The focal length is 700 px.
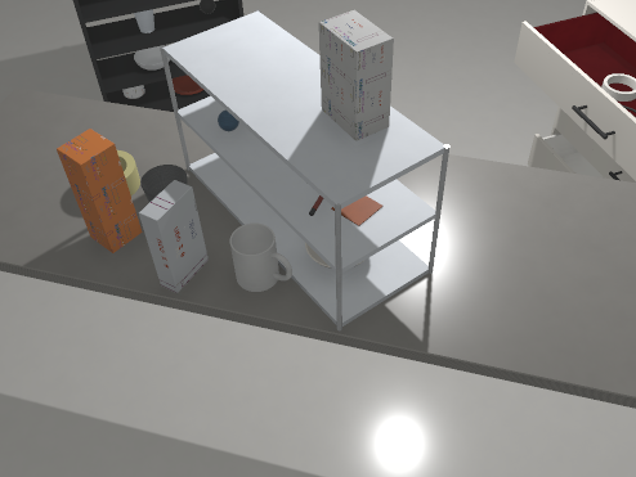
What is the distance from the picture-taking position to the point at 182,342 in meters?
2.062

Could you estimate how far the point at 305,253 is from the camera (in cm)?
126.9

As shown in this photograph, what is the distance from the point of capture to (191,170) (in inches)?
57.01

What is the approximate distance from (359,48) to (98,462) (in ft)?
4.450

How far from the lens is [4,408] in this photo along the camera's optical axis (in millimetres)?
1930

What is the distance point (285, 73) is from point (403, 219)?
0.317 m

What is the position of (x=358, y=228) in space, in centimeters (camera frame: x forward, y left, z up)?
(111.8, -6.5, 1.6)

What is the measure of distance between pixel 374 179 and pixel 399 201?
17.6 centimetres

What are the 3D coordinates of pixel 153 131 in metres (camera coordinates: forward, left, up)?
(1.546, 0.362, 0.236)

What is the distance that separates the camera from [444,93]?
2.871m

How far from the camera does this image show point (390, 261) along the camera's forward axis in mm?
1250

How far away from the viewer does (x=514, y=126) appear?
2.707 metres

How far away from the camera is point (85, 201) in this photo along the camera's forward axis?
4.030 ft

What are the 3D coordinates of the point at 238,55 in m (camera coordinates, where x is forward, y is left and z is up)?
(1.223, 0.138, 0.318)

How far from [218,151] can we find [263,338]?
0.920 meters

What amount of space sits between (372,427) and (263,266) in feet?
2.774

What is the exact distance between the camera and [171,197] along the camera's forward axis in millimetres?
1132

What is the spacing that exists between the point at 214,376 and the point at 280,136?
1.090 metres
